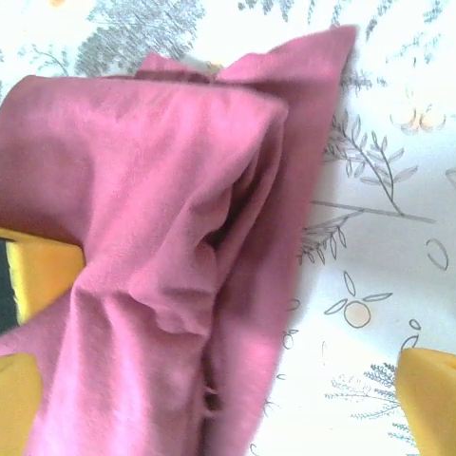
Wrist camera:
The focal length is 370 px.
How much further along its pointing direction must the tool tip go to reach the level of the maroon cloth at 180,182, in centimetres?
Approx. 6.9 cm.
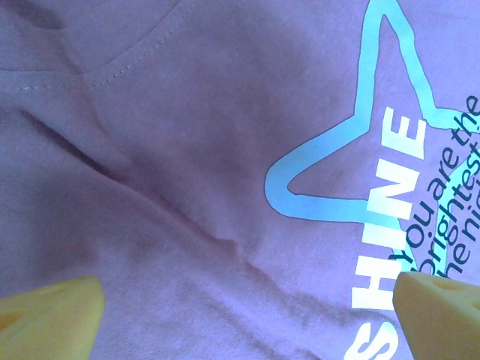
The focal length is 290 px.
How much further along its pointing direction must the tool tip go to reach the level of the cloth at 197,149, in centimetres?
Approx. 4.8 cm.
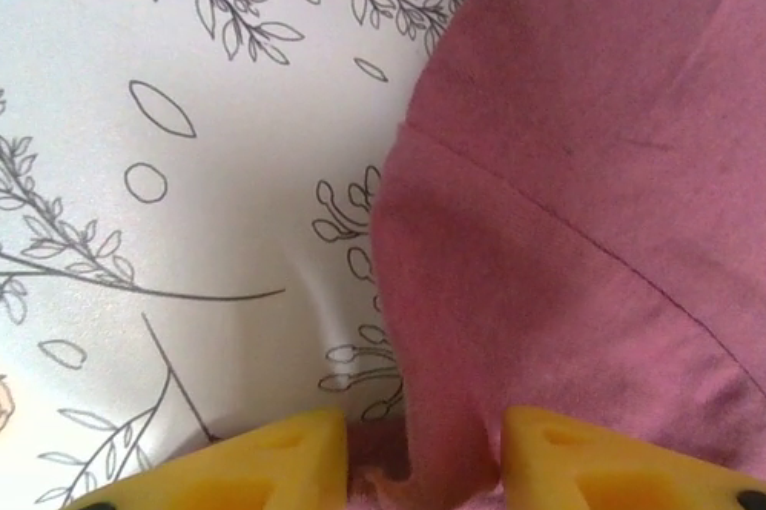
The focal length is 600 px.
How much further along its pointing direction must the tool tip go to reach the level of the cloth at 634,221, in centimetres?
Approx. 2.3 cm.
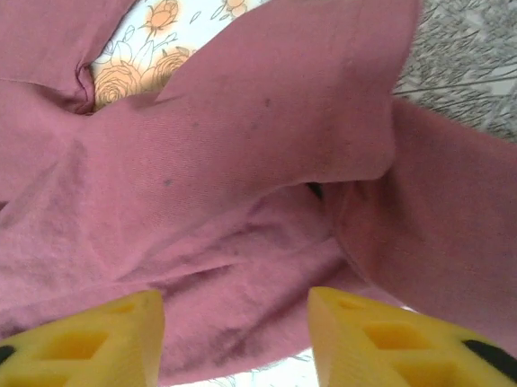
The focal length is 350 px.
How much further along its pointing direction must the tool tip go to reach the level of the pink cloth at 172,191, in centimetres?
Approx. 4.8 cm.
